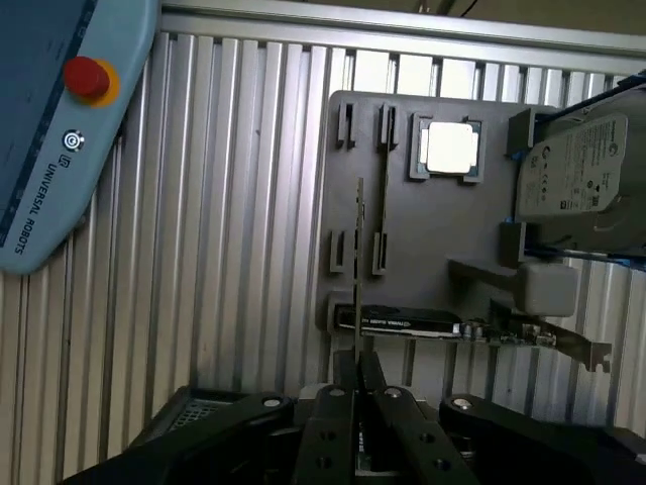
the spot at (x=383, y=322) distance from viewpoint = 0.288 metres
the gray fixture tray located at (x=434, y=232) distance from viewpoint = 0.357 metres
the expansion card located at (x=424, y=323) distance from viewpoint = 0.289 metres
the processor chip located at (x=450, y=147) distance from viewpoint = 0.340 metres
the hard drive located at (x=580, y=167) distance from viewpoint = 0.270 metres
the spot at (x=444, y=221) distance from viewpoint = 0.356 metres
